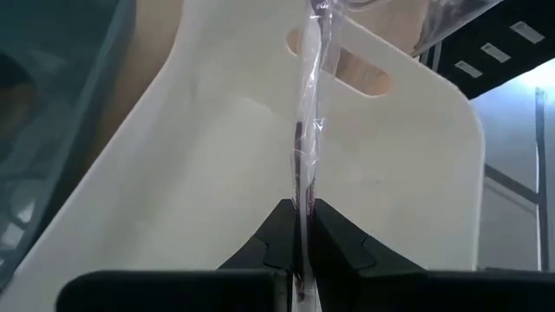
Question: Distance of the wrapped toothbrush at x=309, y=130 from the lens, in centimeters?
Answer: 10.5 centimeters

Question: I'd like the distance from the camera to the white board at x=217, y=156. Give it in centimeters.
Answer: 16.5 centimeters

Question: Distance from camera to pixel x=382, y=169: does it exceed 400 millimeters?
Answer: no

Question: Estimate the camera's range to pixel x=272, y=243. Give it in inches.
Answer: 2.7 inches

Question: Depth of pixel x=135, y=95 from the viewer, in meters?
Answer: 0.162 meters

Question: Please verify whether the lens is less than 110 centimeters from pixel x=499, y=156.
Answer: no

